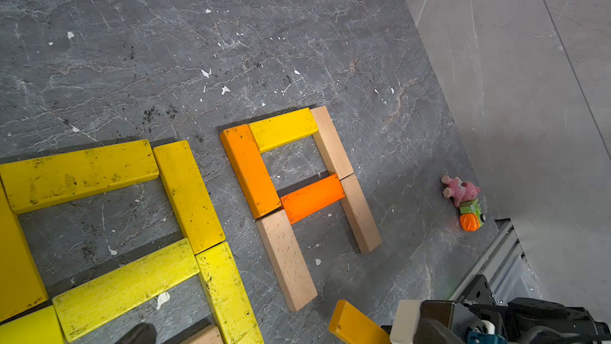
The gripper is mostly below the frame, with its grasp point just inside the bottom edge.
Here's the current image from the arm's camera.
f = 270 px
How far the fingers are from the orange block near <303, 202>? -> 20.4 centimetres
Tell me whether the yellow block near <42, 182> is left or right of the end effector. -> left
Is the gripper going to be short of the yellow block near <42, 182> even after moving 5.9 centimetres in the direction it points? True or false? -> true
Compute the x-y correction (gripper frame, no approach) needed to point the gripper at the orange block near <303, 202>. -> 1.8 centimetres to the right / 5.9 centimetres down
